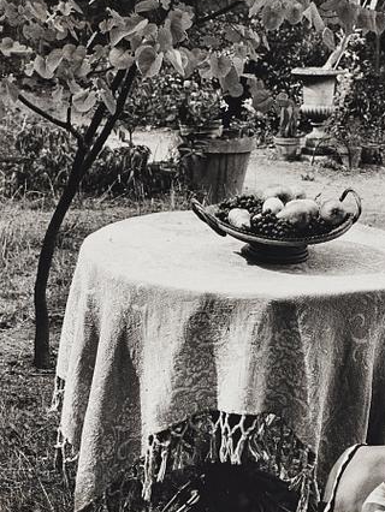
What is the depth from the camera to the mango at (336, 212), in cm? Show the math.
Edges: (319, 214), (350, 214)
Real size across the line of sight: about 9.8 cm
Size in pixels = 350 - 319 = 31 px
Focal length: about 1090 px
Distance = focal length * real size / size in pixels = 1090 * 9.8 / 31 = 344.6 cm
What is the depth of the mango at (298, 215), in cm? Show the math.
Edges: (277, 213), (318, 213)
Real size across the line of sight: about 12.7 cm
Size in pixels = 318 - 277 = 41 px
Distance = focal length * real size / size in pixels = 1090 * 12.7 / 41 = 337.6 cm
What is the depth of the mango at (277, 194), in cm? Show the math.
Edges: (263, 193), (293, 196)
Real size across the line of sight: about 9.9 cm
Size in pixels = sqrt((293 - 263)^2 + (196 - 193)^2) = 30 px
Distance = focal length * real size / size in pixels = 1090 * 9.9 / 30 = 359.7 cm
